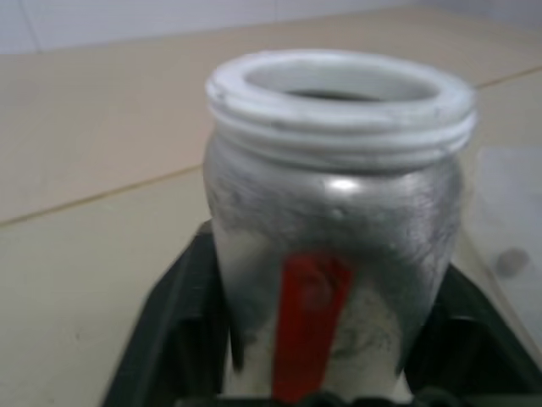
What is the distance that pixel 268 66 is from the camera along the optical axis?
2.56 inches

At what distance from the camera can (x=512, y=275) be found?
0.550ft

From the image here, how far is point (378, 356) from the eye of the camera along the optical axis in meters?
0.063

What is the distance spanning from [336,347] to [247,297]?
0.73 inches

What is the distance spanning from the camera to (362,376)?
64 mm

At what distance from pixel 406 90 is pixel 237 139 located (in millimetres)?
36

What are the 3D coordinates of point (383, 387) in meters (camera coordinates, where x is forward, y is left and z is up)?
(0.068, -0.023, -0.038)

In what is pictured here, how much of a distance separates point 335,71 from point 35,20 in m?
0.575

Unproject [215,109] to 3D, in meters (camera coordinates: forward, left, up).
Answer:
(0.056, 0.010, 0.016)

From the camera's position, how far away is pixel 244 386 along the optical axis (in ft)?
0.240

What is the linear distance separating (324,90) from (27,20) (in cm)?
57.5

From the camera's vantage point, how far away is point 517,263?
174 mm

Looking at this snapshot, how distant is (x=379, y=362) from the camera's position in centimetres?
6.3

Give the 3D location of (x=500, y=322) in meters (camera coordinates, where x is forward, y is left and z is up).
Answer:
(0.060, -0.042, -0.022)

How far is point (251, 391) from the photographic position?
73mm

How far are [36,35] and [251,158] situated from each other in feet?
1.916

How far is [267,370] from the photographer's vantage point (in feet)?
0.217

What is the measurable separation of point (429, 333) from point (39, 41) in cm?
61.2
